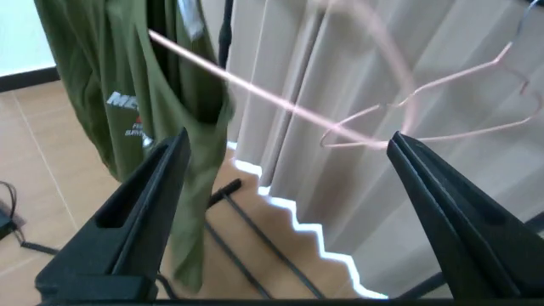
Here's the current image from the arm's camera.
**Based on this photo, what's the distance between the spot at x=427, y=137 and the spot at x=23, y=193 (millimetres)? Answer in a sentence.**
The distance of the spot at x=427, y=137 from the spot at x=23, y=193 is about 1511 mm.

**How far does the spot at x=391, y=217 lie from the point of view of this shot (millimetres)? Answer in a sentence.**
The spot at x=391, y=217 sits 874 mm from the camera.

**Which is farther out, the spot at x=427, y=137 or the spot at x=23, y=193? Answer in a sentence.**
Comparing the spot at x=23, y=193 and the spot at x=427, y=137, the more distant object is the spot at x=23, y=193.

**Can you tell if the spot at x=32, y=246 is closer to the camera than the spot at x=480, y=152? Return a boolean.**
false

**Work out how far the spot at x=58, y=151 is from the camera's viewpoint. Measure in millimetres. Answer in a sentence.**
Relative to the camera, the spot at x=58, y=151 sits at a depth of 1287 mm.

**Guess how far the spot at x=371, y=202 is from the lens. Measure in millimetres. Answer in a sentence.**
The depth of the spot at x=371, y=202 is 899 mm.

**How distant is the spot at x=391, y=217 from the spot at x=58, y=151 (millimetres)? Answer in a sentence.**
The Euclidean distance from the spot at x=58, y=151 to the spot at x=391, y=217 measures 1469 mm.

